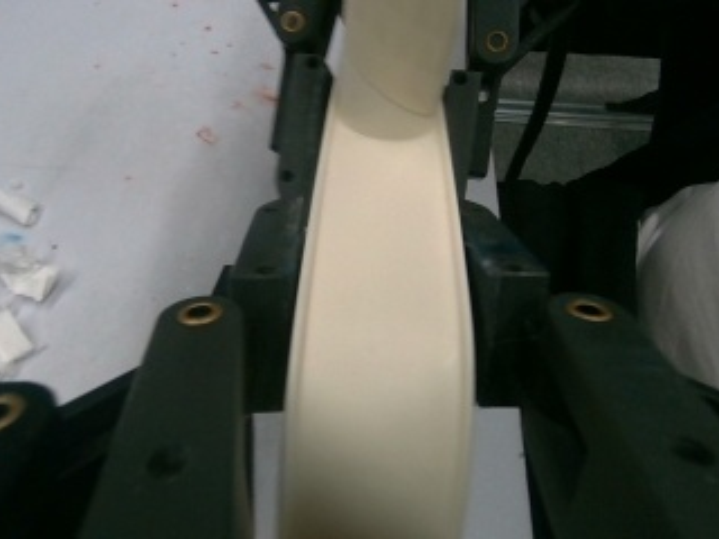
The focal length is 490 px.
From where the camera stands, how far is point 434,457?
0.067m

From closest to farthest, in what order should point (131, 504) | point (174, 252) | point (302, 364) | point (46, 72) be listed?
point (131, 504)
point (302, 364)
point (174, 252)
point (46, 72)

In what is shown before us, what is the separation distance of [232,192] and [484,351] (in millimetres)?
185

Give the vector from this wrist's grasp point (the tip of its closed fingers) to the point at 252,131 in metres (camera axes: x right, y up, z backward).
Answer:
(-0.060, 0.071, -0.157)

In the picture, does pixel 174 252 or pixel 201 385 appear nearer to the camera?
pixel 201 385

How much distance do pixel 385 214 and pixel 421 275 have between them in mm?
14

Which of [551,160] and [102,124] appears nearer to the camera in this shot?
[102,124]

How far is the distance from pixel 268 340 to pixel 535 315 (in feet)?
0.147

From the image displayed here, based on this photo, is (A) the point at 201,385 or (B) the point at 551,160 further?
(B) the point at 551,160

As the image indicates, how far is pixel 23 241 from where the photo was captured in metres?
0.222

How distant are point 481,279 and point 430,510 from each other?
0.126ft

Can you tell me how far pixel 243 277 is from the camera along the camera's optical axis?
8.1 centimetres

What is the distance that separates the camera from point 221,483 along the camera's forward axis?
0.158 feet

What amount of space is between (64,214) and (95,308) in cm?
6.0

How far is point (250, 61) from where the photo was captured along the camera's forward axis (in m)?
0.298

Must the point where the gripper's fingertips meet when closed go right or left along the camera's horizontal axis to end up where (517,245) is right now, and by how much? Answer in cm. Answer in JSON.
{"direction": "right", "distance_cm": 2.8}

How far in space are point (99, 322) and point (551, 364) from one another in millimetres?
187

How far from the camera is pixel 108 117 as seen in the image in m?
0.269

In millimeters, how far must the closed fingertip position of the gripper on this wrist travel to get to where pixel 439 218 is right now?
26

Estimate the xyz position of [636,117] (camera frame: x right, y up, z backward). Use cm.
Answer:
(69.4, 38.0, -123.8)

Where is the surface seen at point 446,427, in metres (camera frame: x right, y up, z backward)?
(0.012, -0.022, -0.068)

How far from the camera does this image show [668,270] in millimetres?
251

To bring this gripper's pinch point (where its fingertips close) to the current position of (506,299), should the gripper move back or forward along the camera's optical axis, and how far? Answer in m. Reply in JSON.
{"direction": "back", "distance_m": 0.026}

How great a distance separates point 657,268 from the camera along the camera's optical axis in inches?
10.29

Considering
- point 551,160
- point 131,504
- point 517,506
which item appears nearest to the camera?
point 131,504

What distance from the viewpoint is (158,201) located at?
0.237m

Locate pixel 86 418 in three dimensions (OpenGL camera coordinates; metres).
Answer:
(-0.038, -0.021, -0.067)
